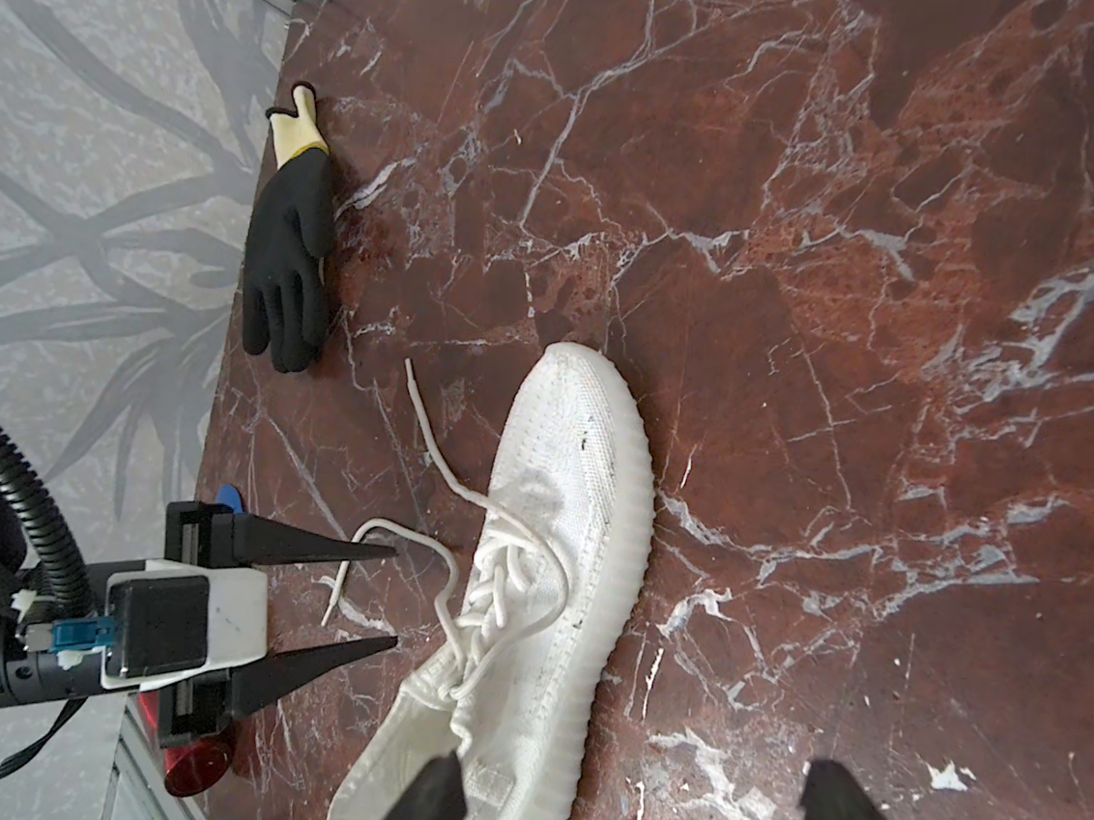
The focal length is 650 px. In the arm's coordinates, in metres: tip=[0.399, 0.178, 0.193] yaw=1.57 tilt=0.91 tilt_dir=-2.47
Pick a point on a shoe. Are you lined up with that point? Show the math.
Shoe: at (496, 702)
Going straight down, the gripper lands at: (934, 646)
Gap right in the image ≈ -0.175 m
Gap up in the image ≈ -0.029 m
Image right, in the arm's axes = (cos(yaw), sin(yaw)) = (cos(1.57), sin(1.57)) = (0.001, 1.000)
Image up, in the arm's axes = (-sin(yaw), cos(yaw)) = (-1.000, 0.001)
Move = gap right * image right + gap up * image up = -0.175 * (0.001, 1.000) + (-0.029) * (-1.000, 0.001) = (0.029, -0.175) m
New position = tip + move = (0.399, 0.178) + (0.029, -0.175) = (0.428, 0.003) m
Distance to move = sqrt(0.029^2 + (-0.175)^2) = 0.177 m
Lined up (within 0.02 m)? 0.177 >= 0.02, so no
